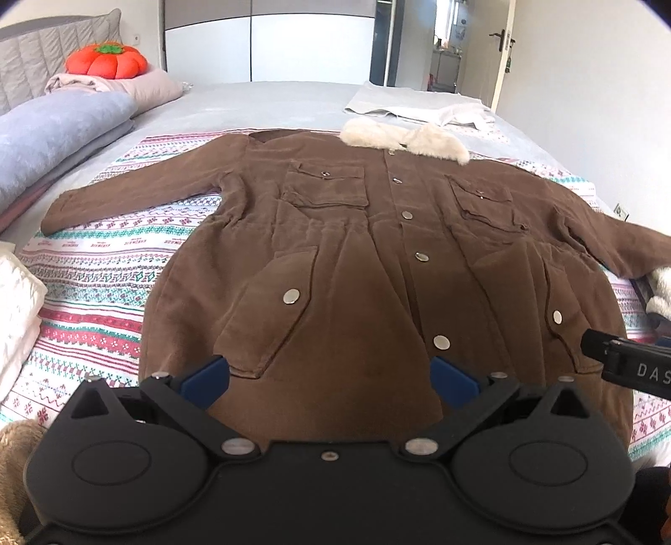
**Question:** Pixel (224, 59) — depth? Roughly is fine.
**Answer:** Estimated at 1.72 m.

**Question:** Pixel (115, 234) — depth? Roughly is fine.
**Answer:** Estimated at 0.34 m.

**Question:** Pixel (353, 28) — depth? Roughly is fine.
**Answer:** Estimated at 1.56 m.

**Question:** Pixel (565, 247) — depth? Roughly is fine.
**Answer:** Estimated at 0.34 m.

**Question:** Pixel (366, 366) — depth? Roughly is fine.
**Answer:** Estimated at 0.19 m.

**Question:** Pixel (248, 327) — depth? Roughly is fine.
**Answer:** Estimated at 0.22 m.

